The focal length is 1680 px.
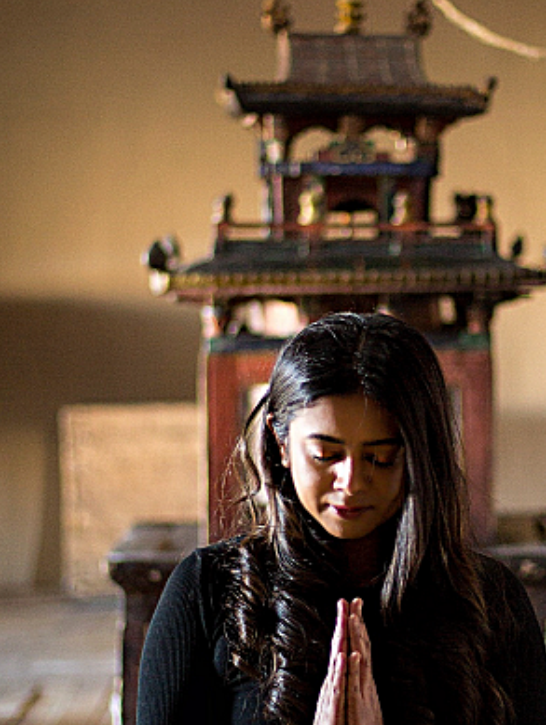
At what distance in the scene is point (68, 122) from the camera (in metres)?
6.58

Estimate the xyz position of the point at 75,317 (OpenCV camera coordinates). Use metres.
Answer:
(-0.76, -0.17, 6.59)

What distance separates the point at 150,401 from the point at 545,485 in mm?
1585

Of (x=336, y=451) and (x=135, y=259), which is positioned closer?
(x=336, y=451)

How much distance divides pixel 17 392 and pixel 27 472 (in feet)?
1.02

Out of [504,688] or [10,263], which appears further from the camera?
[10,263]

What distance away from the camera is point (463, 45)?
6602mm

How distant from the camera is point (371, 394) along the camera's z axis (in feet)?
6.15

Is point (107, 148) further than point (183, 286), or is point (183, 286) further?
point (107, 148)

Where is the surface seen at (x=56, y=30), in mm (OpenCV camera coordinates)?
(-817, -1256, 6583)

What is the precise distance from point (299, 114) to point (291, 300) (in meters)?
0.42

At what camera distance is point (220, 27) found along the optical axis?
6568 mm

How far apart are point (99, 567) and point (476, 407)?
2777 mm

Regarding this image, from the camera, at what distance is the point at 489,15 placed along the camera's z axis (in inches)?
259

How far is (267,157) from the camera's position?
153 inches

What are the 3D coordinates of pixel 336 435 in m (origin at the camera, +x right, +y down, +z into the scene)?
(0.07, 0.08, 1.88)

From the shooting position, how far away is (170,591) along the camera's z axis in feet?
6.51

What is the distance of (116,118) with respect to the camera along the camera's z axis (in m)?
6.58

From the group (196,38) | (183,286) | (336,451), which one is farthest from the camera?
(196,38)

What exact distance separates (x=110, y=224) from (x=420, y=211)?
9.55ft

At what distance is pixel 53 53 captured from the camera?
658 centimetres

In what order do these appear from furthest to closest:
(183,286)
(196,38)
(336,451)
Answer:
(196,38)
(183,286)
(336,451)

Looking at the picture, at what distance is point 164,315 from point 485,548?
327 cm
